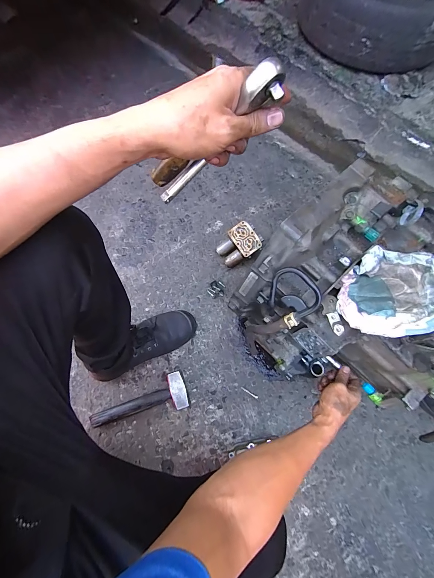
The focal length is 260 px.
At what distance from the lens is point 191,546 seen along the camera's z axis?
0.256 meters

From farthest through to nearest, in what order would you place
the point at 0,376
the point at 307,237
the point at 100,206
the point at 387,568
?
the point at 100,206
the point at 387,568
the point at 307,237
the point at 0,376

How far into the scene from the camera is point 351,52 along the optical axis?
3.517ft

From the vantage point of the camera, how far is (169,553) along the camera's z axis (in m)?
0.242

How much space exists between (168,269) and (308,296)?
0.484m

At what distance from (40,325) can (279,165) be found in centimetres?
91.1

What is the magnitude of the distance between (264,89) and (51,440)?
1.563ft

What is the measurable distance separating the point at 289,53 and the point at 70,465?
163.4cm

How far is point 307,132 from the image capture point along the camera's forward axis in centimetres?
109.3

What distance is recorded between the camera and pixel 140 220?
0.862 meters

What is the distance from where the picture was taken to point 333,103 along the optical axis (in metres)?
1.116

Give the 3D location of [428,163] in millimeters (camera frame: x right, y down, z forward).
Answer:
(816, -485, 1012)

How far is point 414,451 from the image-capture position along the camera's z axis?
2.130 feet

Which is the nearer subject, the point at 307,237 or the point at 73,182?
the point at 73,182

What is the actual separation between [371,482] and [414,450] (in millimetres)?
135

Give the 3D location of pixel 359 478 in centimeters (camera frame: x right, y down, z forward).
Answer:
(34.5, 45.8, 63.3)

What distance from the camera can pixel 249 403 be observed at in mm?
692

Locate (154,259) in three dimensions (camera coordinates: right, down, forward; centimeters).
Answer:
(-19.6, -9.2, 82.1)

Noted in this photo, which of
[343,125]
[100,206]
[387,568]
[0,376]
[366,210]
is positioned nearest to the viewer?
[0,376]

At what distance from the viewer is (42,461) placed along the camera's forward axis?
338 millimetres

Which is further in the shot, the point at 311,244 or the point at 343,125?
the point at 343,125

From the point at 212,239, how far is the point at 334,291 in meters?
0.491

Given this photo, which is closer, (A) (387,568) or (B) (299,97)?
(A) (387,568)
